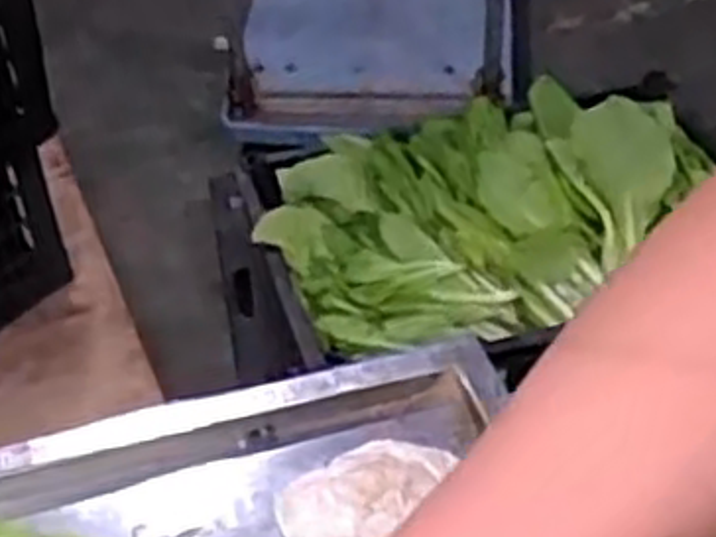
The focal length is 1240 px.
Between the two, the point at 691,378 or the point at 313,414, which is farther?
the point at 313,414

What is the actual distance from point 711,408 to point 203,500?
316 mm

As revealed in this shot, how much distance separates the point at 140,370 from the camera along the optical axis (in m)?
1.573

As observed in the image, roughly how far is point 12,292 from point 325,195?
61.5 centimetres

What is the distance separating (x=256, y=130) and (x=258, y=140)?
19 millimetres

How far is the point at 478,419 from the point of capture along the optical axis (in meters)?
0.681

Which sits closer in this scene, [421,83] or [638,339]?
[638,339]

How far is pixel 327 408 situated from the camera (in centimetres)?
67.9

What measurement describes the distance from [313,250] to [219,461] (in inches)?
17.24

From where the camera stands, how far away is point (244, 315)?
5.420 ft

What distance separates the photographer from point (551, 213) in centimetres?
111.8

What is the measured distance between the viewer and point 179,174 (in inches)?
73.09

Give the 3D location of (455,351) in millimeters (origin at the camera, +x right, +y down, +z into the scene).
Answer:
(52, 44, 695)

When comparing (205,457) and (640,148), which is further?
(640,148)

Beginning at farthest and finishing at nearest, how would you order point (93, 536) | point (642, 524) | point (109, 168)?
1. point (109, 168)
2. point (93, 536)
3. point (642, 524)

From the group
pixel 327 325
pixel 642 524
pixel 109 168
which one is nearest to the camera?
pixel 642 524

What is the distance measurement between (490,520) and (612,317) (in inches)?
3.15

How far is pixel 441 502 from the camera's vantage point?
1.420 feet

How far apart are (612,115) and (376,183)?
0.220 meters

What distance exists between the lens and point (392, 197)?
1.075 m

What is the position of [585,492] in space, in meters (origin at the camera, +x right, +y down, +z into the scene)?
(0.071, 0.071, 0.416)

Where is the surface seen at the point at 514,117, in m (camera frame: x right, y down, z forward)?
(0.137, -0.136, 1.128)

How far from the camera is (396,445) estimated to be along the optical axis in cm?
65.1
